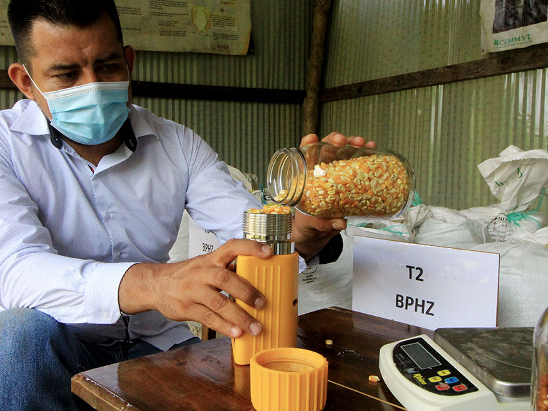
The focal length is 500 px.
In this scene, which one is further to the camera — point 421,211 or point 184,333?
point 421,211

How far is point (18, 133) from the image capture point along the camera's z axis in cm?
139

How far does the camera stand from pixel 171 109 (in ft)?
15.8

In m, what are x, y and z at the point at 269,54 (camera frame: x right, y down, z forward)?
(-0.05, -1.58, 5.22)

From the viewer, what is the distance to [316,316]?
1.25m

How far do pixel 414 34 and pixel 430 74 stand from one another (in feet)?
1.42

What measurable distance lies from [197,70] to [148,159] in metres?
3.52

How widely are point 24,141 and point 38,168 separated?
0.30 ft

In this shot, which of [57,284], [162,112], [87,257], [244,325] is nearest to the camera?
[244,325]

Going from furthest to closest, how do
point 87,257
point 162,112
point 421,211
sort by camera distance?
point 162,112
point 421,211
point 87,257

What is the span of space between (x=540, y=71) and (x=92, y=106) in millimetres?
3073

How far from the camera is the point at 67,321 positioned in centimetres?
107

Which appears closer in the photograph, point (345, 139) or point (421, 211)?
point (345, 139)

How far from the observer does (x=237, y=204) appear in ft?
5.16

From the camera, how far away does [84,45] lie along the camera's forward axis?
133 centimetres

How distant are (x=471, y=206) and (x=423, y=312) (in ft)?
9.20

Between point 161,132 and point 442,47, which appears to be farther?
point 442,47

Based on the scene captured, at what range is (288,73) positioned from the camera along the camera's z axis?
536cm

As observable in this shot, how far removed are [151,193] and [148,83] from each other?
333 cm

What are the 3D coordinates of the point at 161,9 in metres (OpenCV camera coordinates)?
(-1.03, -1.79, 4.49)

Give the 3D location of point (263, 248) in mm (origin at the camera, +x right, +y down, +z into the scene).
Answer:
(-18, 71, 829)

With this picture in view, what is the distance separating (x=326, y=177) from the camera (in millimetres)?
1065

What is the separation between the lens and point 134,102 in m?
4.59
